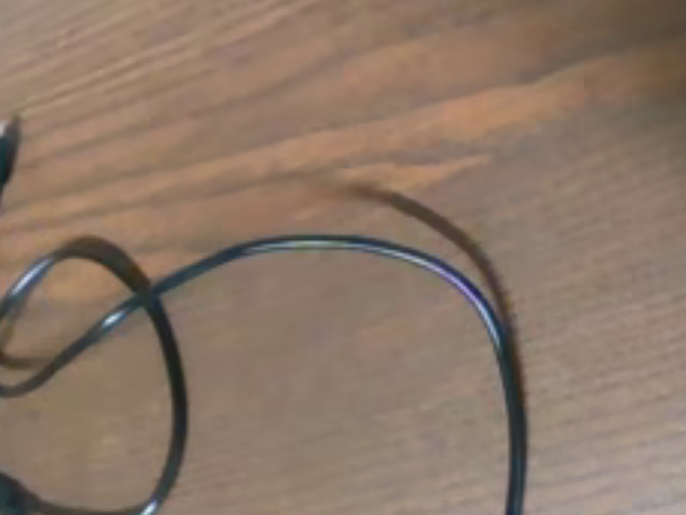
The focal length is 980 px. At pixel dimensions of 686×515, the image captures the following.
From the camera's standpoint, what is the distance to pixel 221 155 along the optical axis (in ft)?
1.159

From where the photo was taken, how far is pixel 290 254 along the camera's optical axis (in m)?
0.333

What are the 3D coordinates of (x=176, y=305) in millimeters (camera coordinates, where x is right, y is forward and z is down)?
(-60, 351, 17)

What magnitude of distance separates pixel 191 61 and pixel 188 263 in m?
0.078

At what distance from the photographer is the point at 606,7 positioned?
0.298m

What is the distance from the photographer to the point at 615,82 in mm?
293

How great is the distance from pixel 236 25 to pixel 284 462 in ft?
0.520

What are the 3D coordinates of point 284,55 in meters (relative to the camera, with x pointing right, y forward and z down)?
(-0.021, 0.348, -0.073)

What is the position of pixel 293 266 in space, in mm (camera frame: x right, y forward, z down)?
(-17, 332, 2)

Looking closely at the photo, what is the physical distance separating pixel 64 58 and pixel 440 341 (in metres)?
0.202

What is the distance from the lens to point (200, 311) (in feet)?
1.134

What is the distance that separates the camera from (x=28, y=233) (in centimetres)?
38.8

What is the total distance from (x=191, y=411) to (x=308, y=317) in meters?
0.054

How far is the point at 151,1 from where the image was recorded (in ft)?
1.246

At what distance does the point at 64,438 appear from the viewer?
363mm

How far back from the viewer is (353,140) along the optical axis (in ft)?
1.083

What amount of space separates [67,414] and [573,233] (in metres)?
0.195

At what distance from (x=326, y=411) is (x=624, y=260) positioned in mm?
105
